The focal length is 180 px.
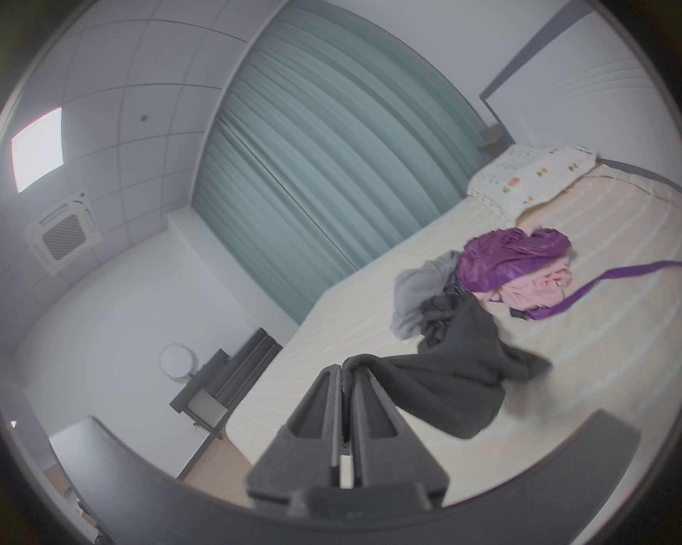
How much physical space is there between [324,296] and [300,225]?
0.810 meters

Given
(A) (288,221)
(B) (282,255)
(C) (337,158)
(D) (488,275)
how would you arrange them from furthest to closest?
(B) (282,255) > (A) (288,221) > (C) (337,158) > (D) (488,275)

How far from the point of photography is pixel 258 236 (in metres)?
2.263

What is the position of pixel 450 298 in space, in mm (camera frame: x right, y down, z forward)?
(291, 66, 438)

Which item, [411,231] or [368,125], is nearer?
[368,125]

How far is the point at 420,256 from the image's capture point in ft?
2.853

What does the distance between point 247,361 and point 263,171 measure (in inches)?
94.64

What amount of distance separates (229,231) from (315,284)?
1.555m

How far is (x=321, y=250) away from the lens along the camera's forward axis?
2000mm

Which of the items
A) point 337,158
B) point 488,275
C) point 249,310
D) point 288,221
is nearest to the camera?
point 488,275

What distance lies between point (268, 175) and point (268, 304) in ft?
6.243

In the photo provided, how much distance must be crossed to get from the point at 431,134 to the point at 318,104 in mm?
967

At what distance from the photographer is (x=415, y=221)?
4.876ft

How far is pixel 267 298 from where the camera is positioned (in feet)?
9.311

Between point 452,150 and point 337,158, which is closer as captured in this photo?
point 452,150

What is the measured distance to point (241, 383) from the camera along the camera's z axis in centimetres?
201.7

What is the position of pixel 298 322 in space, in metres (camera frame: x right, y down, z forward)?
(-0.697, 0.822, 2.953)

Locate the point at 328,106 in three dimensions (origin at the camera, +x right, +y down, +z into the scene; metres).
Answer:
(-0.096, -1.386, 1.210)

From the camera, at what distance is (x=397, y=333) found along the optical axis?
0.494 m

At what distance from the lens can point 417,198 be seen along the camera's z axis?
138.2 cm

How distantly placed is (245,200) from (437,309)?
2.363 metres

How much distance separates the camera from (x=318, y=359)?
0.780 m

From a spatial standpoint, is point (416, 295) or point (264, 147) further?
point (264, 147)
